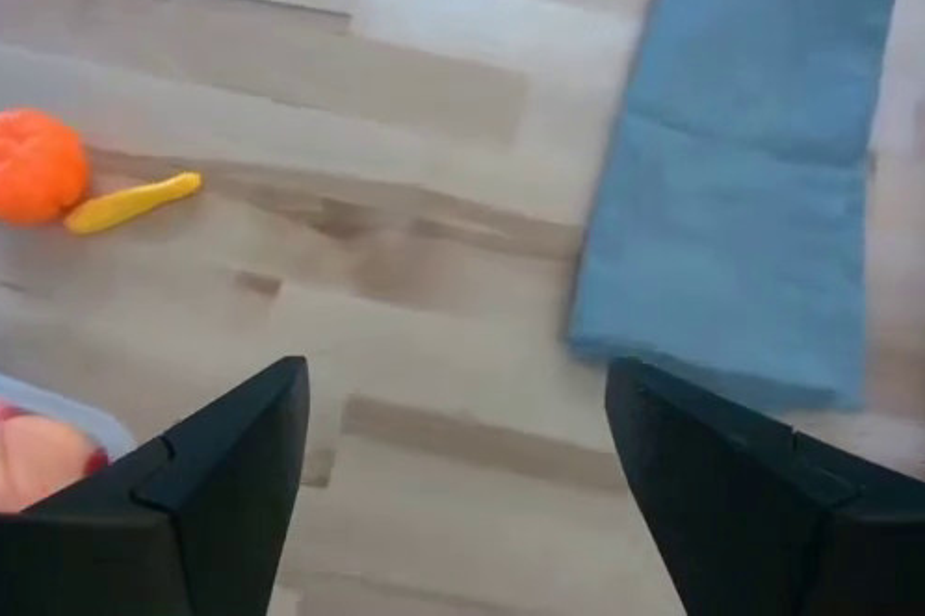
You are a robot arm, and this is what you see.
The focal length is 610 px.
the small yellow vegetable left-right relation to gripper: left
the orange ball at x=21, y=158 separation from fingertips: 24.9 centimeters
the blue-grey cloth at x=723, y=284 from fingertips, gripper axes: 13.0 centimeters to the right; 4.5 centimeters down; 16.6 centimeters forward
